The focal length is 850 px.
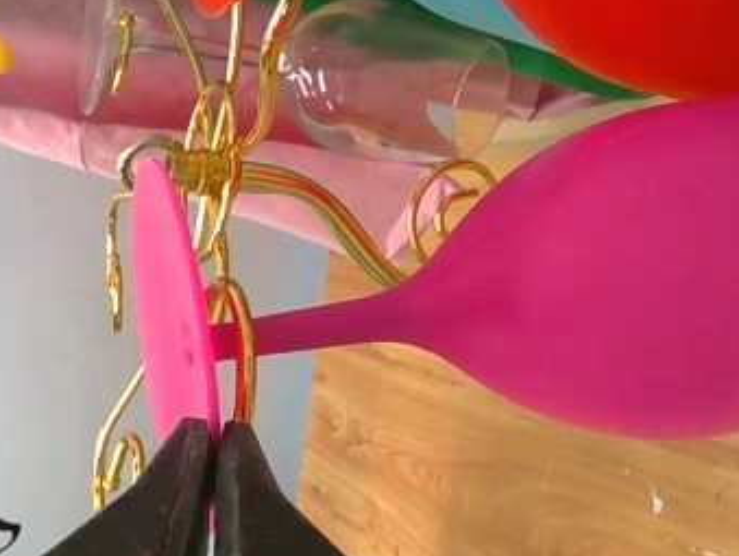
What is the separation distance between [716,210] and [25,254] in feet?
2.550

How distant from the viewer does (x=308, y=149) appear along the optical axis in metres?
0.398

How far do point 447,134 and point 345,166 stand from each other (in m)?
0.052

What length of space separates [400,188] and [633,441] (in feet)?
0.745

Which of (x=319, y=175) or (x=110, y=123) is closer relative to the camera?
(x=110, y=123)

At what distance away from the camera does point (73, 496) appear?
890 mm

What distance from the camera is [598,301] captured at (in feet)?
0.602

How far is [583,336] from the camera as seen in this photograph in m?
0.185

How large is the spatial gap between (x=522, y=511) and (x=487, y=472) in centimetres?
4.7

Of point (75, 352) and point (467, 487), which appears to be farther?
point (75, 352)

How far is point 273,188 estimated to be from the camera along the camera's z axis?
0.901ft

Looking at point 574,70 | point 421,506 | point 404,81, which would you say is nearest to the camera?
point 404,81

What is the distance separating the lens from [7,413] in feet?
2.778

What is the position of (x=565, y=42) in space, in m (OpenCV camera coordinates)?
(0.046, -0.056, 0.213)

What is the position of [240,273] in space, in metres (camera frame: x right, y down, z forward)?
(-0.145, -0.005, 0.944)

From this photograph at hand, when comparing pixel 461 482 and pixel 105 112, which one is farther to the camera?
pixel 461 482

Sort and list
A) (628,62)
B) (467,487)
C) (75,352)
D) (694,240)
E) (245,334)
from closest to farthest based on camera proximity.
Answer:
(245,334), (694,240), (628,62), (467,487), (75,352)

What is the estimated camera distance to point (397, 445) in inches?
30.04

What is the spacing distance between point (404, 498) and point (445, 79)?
1.436 feet

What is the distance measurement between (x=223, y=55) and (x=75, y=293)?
1.895 ft

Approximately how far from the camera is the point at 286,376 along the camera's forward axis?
984 mm

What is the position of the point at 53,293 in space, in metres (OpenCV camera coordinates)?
(-0.331, 0.015, 0.856)

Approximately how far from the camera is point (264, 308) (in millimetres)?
961
